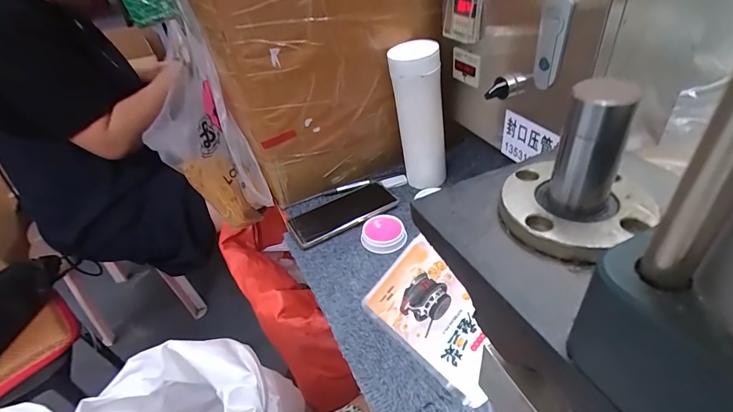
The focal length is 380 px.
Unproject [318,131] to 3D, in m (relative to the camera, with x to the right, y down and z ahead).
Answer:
(-0.066, -0.104, 0.527)

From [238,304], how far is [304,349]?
667 mm

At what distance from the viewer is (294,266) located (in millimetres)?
912

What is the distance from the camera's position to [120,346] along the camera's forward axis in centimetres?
126.7

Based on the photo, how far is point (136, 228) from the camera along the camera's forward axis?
962mm

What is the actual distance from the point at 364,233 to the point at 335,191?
0.405ft

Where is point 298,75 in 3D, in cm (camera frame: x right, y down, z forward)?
(-8.4, -16.0, 46.8)

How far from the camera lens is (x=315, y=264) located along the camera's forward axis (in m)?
0.501

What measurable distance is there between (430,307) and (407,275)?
4.4 cm

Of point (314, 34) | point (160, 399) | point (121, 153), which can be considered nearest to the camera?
point (314, 34)

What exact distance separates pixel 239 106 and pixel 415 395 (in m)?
0.419

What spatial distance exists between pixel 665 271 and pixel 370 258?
427 millimetres

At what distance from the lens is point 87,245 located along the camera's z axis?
0.961 meters

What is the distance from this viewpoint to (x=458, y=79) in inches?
19.33

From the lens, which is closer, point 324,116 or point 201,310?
point 324,116

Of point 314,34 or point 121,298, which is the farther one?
point 121,298

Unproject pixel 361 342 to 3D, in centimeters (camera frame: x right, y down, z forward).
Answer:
(-0.5, 14.7, 40.8)

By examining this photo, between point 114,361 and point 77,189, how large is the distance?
0.495 metres

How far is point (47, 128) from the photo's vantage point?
0.810 m

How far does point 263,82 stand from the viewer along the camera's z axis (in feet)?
1.546

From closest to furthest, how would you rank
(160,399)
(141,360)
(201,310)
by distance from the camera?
(141,360) → (160,399) → (201,310)

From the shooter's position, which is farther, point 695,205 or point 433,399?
point 433,399

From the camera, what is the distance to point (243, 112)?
521 millimetres
